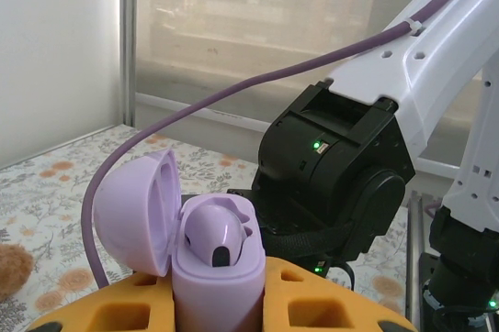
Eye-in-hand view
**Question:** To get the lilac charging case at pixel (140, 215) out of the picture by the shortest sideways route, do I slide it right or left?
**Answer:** left

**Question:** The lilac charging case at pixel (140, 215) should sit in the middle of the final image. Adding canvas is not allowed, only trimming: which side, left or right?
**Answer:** right

